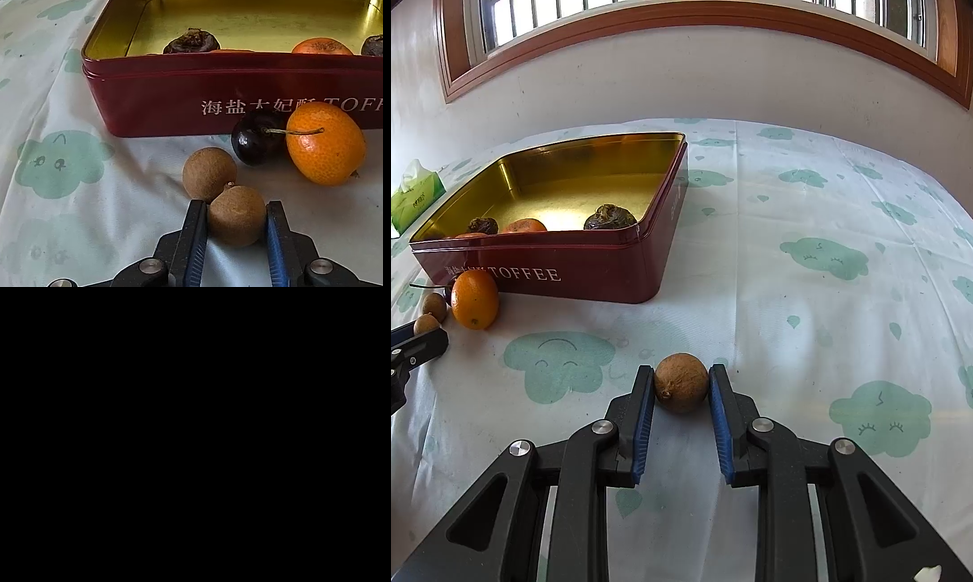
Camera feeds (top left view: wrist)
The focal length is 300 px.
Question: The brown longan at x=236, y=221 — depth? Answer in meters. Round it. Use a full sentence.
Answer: From the viewpoint of this photo, the brown longan at x=236, y=221 is 0.11 m away.

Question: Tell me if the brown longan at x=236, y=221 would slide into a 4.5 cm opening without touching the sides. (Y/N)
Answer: Y

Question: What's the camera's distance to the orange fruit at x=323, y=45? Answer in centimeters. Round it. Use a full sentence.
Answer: The orange fruit at x=323, y=45 has a depth from the camera of 16 cm.

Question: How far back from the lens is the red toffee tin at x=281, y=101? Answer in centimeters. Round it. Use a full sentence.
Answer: In this image, the depth of the red toffee tin at x=281, y=101 is roughly 14 cm.

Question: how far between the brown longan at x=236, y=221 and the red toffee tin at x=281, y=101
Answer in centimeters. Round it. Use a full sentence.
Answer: A string stretched from the brown longan at x=236, y=221 to the red toffee tin at x=281, y=101 would measure 6 cm.

